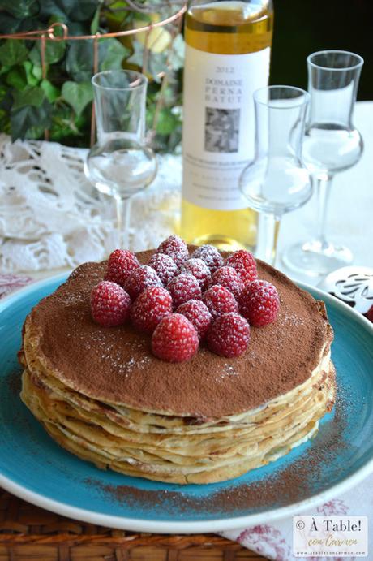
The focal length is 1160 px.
**width of the crepe cake located at (x=180, y=396)? Tell me briefly.**
That'd be about 6.6 in.

**width of the raspberry located at (x=174, y=338)? Tell me briefly.**
That'd be about 1.0 in.

**Along whichever side is longest, how long is the bottle label located at (x=220, y=124)? Tell me briefly.**
4.4 in, roughly.

**Please report the distance between the lens and the wine glass located at (x=328, y=151). Tell me briefly.**
33.6 in or so.

